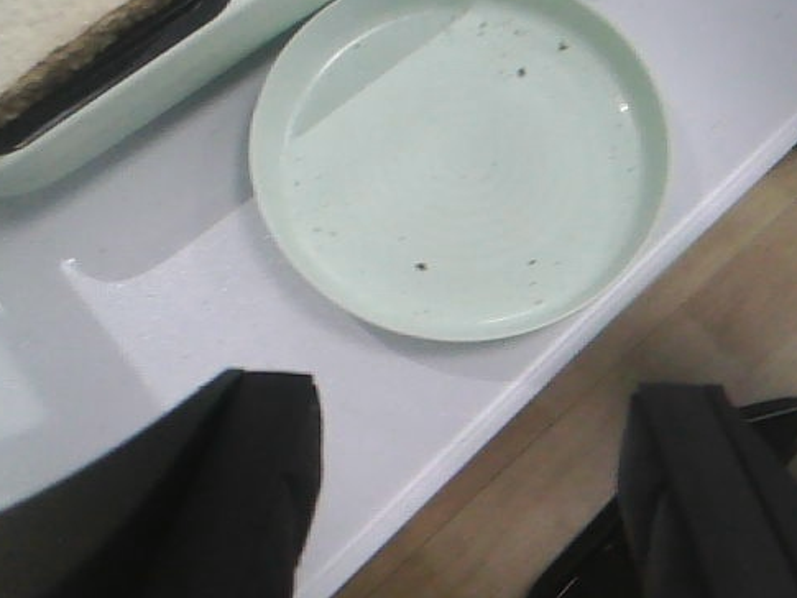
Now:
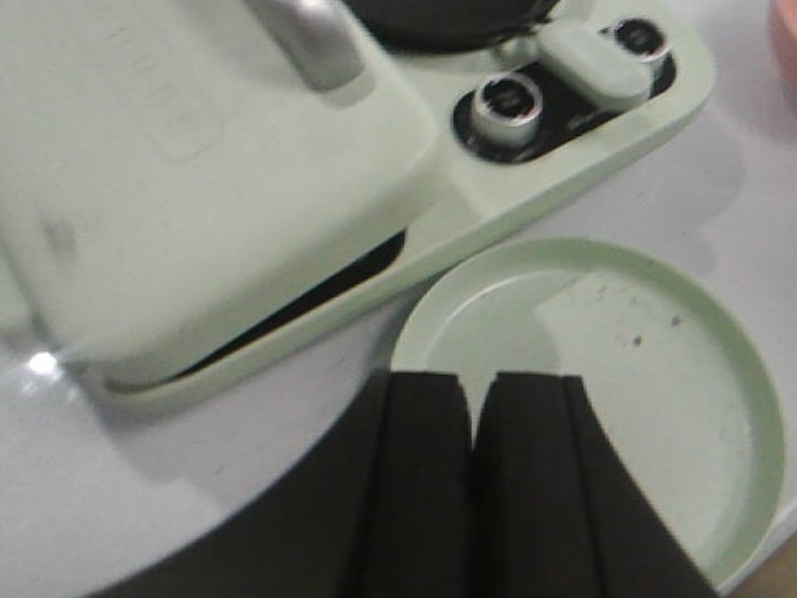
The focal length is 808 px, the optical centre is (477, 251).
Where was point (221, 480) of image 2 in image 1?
[105, 255]
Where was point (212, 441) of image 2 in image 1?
[93, 220]
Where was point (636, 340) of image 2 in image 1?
[521, 72]
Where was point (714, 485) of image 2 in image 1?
[602, 203]
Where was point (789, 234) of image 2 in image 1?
out of view
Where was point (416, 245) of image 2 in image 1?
out of view
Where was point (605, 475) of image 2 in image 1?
on the gripper
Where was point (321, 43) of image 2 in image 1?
out of view
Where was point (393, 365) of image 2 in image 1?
[258, 123]
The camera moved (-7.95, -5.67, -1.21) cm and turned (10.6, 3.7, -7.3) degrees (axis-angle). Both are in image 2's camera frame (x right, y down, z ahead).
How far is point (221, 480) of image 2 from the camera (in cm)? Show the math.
In image 1: (105, 255)
Lens distortion: small
With the camera's turn undone = (105, 255) rotated by (-10.6, -3.7, 7.3) degrees = (27, 355)
Shift in x = 27 - 221 = -194 px
Pixels from centre = 27 - 477 = -450 px
Depth = (focal length * move right - pixels from centre * move ahead) / shift = (808 * (-7.95) - (-450) * (-1.21)) / (-194) = (-6423.6 - 544.5) / (-194) = -6968.1 / (-194) = 35.9 cm
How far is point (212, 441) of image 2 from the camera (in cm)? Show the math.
In image 1: (93, 220)
Lens distortion: small
With the camera's turn undone = (93, 220) rotated by (-10.6, -3.7, 7.3) degrees = (23, 317)
Shift in x = 23 - 212 = -189 px
Pixels from centre = 23 - 477 = -454 px
Depth = (focal length * move right - pixels from centre * move ahead) / shift = (808 * (-7.95) - (-454) * (-1.21)) / (-189) = (-6423.6 - 549.34) / (-189) = -6972.94 / (-189) = 36.9 cm
